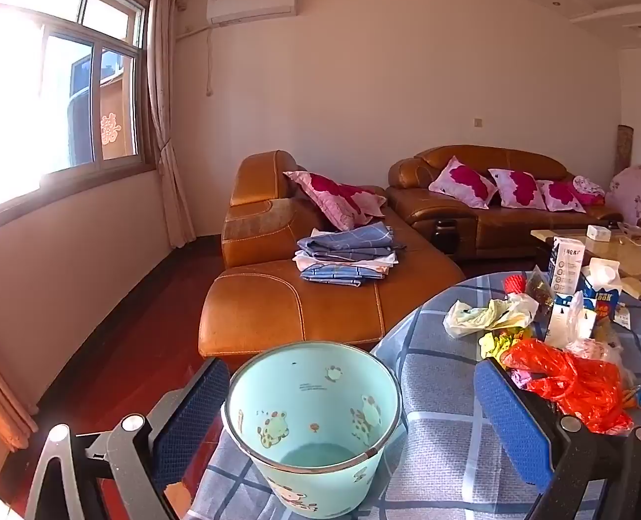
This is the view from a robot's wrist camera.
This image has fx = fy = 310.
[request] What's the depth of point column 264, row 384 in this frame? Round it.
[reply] 42 centimeters, roughly.
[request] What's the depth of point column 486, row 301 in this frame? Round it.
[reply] 48 centimeters, roughly.
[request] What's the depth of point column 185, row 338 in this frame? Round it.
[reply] 151 centimeters, roughly.
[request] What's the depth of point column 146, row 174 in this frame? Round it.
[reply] 213 centimeters, roughly.
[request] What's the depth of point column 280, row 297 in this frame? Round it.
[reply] 104 centimeters, roughly.
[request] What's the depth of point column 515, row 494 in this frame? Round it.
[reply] 17 centimeters, roughly.
